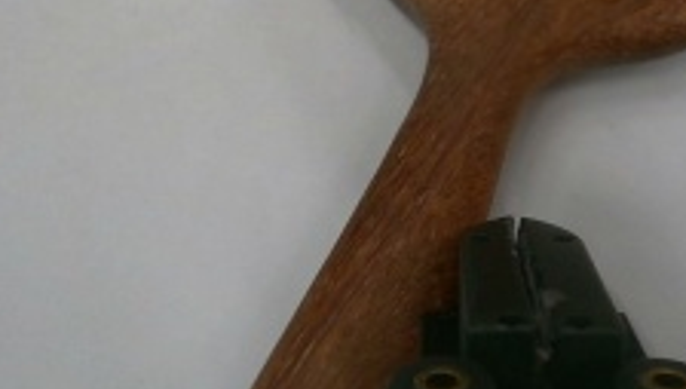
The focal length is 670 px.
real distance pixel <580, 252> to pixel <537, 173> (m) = 0.04
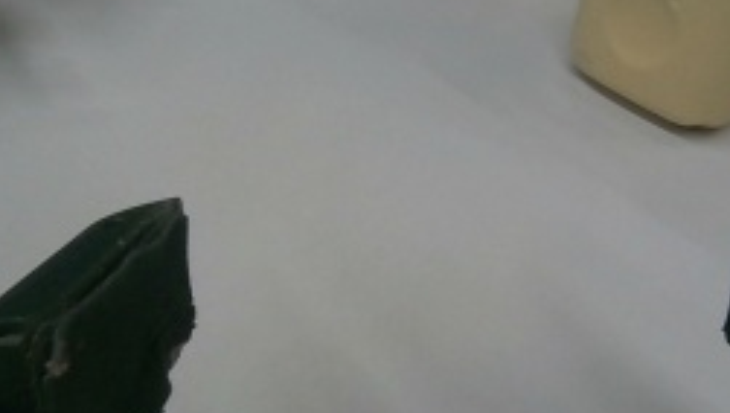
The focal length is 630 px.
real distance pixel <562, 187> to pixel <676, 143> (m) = 0.06
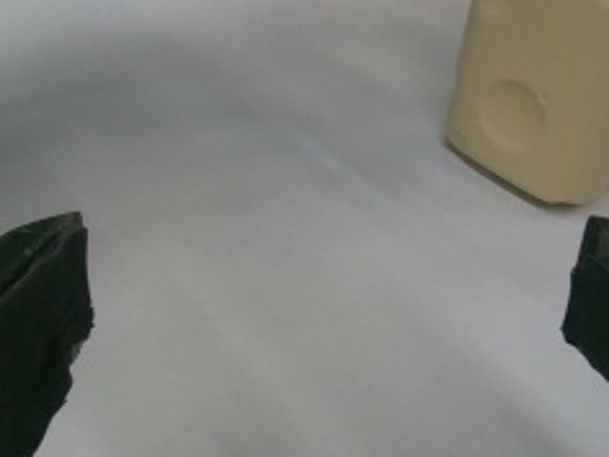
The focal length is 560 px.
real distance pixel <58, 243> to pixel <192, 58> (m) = 0.31
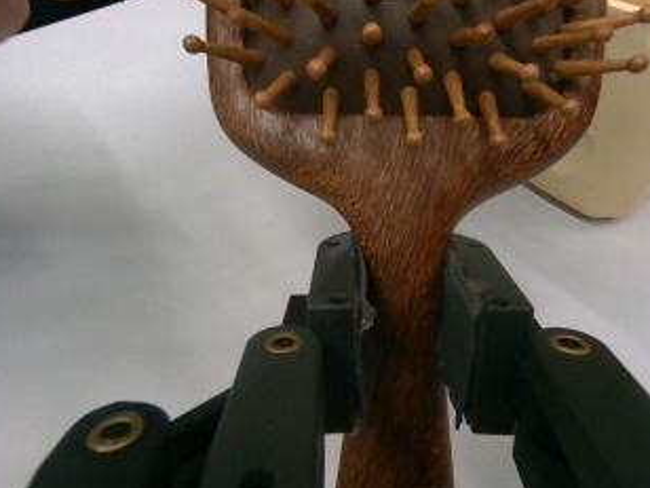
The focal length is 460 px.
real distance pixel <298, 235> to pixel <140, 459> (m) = 0.20
